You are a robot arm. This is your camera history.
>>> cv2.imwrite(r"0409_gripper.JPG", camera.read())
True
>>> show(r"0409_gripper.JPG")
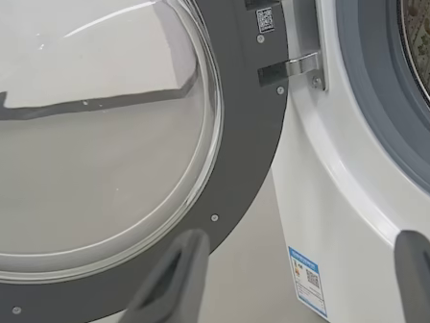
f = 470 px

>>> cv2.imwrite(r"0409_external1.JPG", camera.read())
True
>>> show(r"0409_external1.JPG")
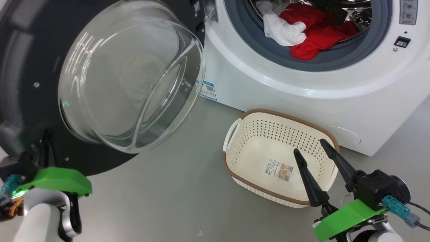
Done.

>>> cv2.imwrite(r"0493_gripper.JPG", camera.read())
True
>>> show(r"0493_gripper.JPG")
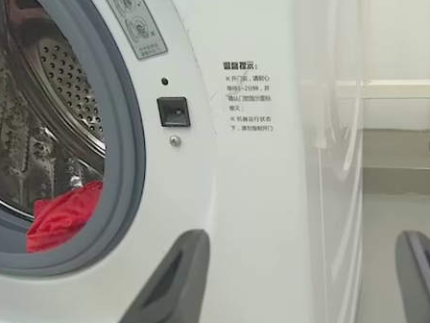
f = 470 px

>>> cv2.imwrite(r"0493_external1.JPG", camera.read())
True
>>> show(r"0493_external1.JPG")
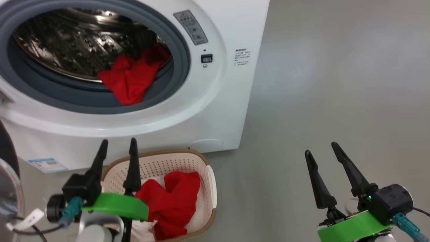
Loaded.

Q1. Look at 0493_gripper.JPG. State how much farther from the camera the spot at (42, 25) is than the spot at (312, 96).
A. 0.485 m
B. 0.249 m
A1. A. 0.485 m

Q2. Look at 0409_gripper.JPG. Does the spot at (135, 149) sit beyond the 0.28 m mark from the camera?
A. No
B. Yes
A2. B. Yes

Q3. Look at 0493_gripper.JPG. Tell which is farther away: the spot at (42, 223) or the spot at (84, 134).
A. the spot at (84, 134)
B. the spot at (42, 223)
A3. A. the spot at (84, 134)

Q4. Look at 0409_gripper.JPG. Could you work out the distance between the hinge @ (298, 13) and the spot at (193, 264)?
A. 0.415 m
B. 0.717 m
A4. A. 0.415 m

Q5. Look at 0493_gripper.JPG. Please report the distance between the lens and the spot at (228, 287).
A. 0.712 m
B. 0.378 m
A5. B. 0.378 m

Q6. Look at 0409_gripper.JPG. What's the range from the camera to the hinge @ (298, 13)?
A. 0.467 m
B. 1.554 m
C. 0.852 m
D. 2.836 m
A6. A. 0.467 m

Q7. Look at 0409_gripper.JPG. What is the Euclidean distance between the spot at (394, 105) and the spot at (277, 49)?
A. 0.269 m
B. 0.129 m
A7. B. 0.129 m

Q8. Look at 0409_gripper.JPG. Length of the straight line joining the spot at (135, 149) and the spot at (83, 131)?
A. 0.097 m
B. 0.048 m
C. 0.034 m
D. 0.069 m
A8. B. 0.048 m

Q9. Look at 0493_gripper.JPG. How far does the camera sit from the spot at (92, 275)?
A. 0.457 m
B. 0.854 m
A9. A. 0.457 m

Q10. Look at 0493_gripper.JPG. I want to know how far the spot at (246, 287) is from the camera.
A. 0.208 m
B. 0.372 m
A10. B. 0.372 m

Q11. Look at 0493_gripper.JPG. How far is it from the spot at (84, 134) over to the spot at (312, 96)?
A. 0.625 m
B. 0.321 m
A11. A. 0.625 m

